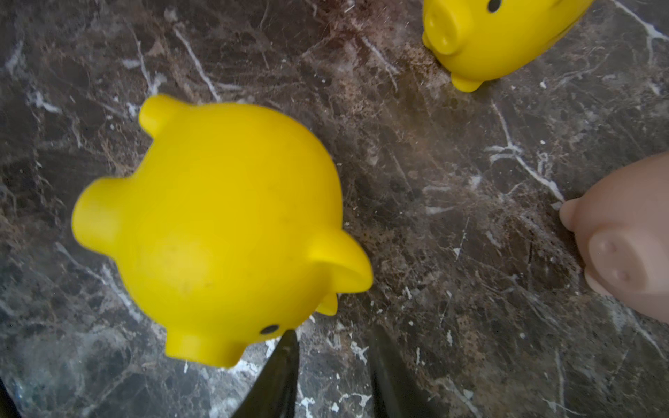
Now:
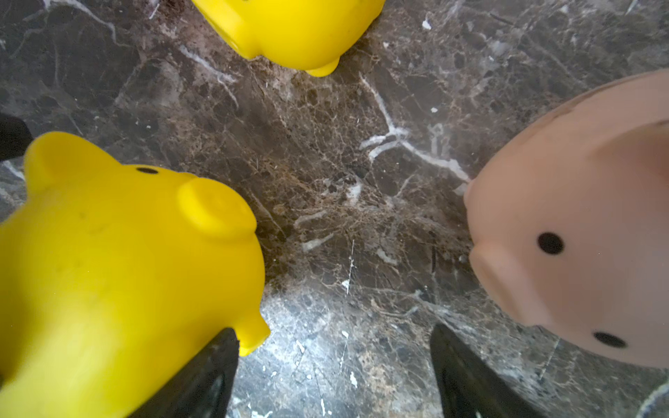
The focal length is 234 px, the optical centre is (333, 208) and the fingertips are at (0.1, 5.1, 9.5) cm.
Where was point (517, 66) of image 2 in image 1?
[604, 132]
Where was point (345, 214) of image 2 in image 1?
[465, 195]
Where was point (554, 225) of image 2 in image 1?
out of view
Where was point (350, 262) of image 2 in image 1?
[463, 234]
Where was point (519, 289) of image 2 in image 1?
[650, 258]
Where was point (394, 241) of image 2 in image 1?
[500, 229]
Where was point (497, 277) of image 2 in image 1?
[629, 246]
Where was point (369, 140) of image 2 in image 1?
[492, 147]
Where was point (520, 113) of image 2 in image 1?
[604, 165]
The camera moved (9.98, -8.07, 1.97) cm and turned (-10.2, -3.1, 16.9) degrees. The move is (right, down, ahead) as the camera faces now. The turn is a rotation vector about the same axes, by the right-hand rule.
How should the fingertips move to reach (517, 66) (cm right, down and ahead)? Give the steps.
Match in image 1: (604, 132)
Lens distortion: small
Corrected for the turn = (604, 132) rotated by (10.2, 3.1, -16.9) degrees = (623, -20)
Parallax in x = 623 - 517 = 106 px
Pixels from centre = 623 - 333 = 290 px
Depth = (focal length * move right - pixels from centre * move ahead) / parallax = (234 * 9.98 - 290 * 1.97) / 106 = (2335.32 - 571.3) / 106 = 1764.02 / 106 = 16.6 cm
Right of the camera ≈ 13.1 cm
Down from the camera ≈ -9.4 cm
From the fingertips = (right, down, depth) - fingertips = (13.1, -9.4, 16.6) - (0.1, 5.1, 9.5) = (13.0, -14.5, 7.1) cm
Between the fingers? no
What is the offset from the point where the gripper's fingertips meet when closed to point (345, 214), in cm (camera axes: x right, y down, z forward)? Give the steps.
Match in image 1: (465, 195)
Lens distortion: small
Corrected for the turn = (465, 195) rotated by (10.2, 3.1, -16.9) degrees = (471, 109)
Parallax in x = 471 - 345 = 126 px
Pixels from centre = 471 - 333 = 138 px
Depth = (focal length * move right - pixels from centre * move ahead) / parallax = (234 * 9.98 - 138 * 1.97) / 126 = (2335.32 - 271.86) / 126 = 2063.46 / 126 = 16.4 cm
Right of the camera = (x - centre x) * depth / focal length = (345 - 333) * 16.4 / 234 = 0.8 cm
Down from the camera = (y - centre y) * depth / focal length = (214 - 208) * 16.4 / 234 = 0.4 cm
From the fingertips = (right, down, depth) - fingertips = (0.8, 0.4, 16.4) - (0.1, 5.1, 9.5) = (0.7, -4.7, 6.9) cm
Between the fingers? no
